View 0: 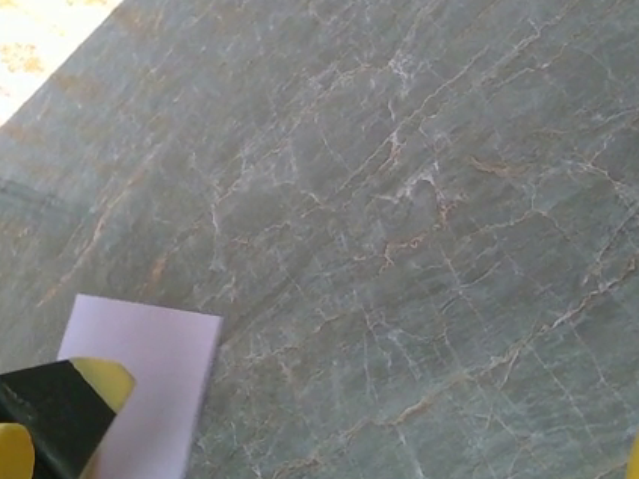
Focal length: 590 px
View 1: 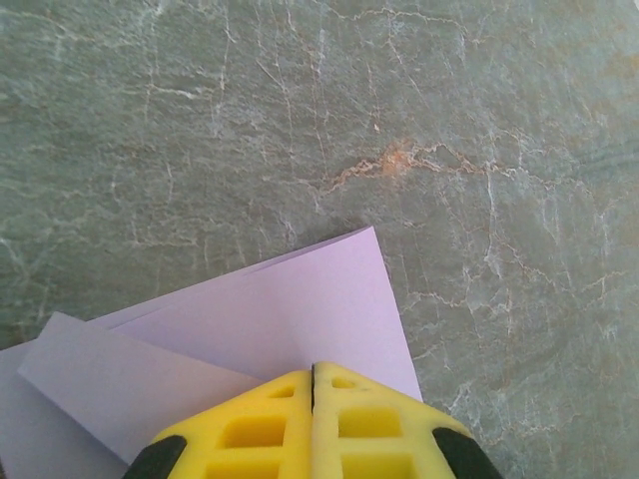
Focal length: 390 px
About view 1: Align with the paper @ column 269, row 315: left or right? left
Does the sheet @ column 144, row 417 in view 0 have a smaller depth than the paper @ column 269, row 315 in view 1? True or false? false
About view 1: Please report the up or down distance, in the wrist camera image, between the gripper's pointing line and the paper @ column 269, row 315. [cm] up by 1.6
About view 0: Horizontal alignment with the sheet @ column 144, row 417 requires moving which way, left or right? left
